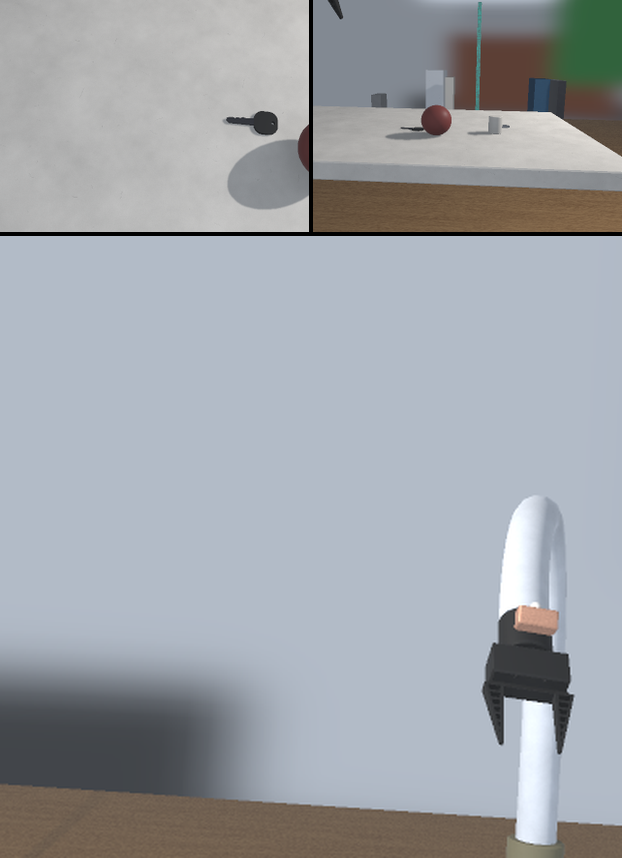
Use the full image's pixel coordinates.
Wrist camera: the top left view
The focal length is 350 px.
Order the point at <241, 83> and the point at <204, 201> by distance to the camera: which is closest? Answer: the point at <204, 201>
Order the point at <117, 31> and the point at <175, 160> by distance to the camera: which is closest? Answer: the point at <175, 160>
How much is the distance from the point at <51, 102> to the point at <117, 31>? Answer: 117 mm
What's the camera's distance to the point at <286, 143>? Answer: 369 mm
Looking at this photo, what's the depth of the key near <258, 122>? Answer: 376 mm
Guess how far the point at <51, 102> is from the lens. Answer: 392 mm
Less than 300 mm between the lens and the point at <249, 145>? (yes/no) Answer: no
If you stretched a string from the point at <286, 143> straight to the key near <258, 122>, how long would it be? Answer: 37 mm
